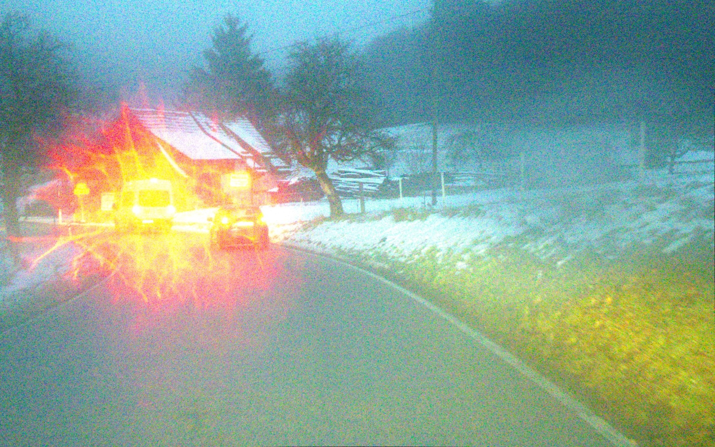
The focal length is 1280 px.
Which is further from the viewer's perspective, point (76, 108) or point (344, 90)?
point (76, 108)

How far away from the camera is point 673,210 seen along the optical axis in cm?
1561

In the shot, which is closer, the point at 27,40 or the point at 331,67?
the point at 331,67

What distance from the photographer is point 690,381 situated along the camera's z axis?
861 centimetres

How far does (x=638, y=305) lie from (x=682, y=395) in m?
2.63

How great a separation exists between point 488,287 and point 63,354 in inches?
255

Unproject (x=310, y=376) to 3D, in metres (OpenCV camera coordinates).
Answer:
(-0.38, 1.33, 10.85)

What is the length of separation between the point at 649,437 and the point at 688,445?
0.51m

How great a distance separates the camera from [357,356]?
12.2 meters

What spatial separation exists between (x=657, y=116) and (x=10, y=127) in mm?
47786

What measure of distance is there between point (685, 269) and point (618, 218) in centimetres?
540

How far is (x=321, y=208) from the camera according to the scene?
197 feet

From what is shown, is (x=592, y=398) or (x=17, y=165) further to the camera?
(x=17, y=165)

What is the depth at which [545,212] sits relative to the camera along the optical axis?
21.5m

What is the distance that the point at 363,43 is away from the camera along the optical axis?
1911 inches

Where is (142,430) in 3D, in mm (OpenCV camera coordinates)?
(-1403, 1389, 8438)

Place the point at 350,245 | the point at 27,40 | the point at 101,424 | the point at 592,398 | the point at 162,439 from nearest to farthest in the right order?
the point at 162,439
the point at 101,424
the point at 592,398
the point at 350,245
the point at 27,40

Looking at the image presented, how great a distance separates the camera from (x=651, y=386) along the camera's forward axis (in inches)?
353

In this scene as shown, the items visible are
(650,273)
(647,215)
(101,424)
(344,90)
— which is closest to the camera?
(101,424)

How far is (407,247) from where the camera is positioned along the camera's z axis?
2845cm

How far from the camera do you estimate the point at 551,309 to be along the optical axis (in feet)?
43.9

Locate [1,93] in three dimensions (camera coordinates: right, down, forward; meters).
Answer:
(-16.62, -5.86, 59.97)

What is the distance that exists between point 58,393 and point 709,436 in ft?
16.7
